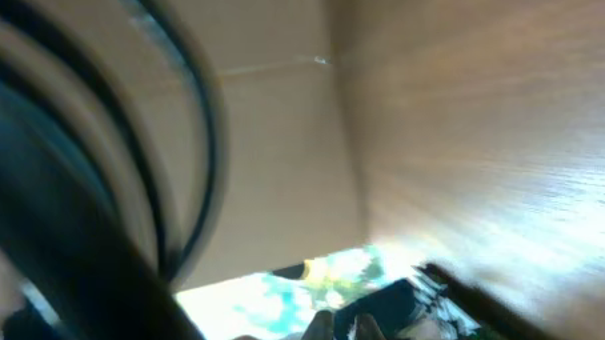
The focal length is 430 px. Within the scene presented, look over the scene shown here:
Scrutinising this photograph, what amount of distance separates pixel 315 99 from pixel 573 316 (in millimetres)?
680

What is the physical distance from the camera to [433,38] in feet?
1.36

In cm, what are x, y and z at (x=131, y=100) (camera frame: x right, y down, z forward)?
(-30.9, -12.6, 82.5)

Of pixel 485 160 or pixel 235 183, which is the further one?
pixel 235 183

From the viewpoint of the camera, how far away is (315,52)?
0.89m

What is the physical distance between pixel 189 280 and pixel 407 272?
461mm

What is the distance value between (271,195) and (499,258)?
586mm

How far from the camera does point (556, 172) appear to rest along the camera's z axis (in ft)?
0.91

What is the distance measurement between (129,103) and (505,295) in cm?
71.0

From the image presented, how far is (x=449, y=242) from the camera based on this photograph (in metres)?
0.48

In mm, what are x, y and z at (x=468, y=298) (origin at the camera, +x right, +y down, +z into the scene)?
(184, 142, 460)

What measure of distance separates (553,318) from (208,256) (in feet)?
2.31

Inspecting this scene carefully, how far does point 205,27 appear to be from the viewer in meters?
0.86

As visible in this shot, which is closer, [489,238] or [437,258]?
[489,238]

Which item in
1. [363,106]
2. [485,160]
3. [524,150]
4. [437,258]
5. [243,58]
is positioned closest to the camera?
[524,150]

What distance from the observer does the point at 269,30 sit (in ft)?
2.86

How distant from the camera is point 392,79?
1.820ft

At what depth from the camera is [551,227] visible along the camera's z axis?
0.30 metres

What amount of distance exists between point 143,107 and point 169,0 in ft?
0.68

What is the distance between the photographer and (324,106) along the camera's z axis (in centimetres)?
90.3

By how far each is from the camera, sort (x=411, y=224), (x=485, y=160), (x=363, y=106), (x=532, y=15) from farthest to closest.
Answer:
(x=363, y=106)
(x=411, y=224)
(x=485, y=160)
(x=532, y=15)

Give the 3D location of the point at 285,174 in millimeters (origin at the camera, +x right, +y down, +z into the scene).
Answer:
(-32, 8, 911)

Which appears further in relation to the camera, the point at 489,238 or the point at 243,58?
the point at 243,58
